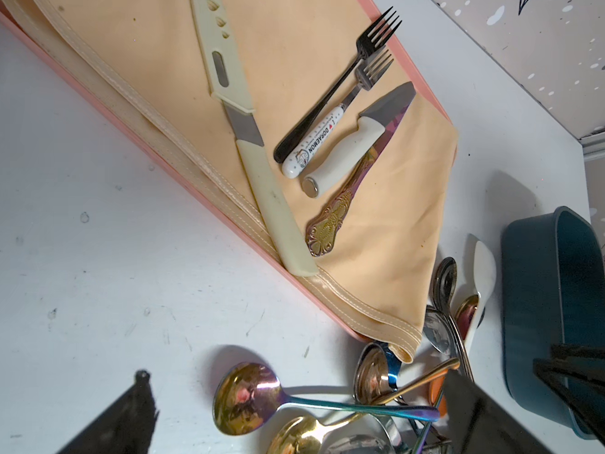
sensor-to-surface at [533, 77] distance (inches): 22.4
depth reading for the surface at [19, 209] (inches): 6.1
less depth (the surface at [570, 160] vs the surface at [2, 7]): surface at [2, 7]
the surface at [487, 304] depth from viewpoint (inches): 15.2
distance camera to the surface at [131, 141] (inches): 7.3
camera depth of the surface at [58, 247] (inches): 6.4
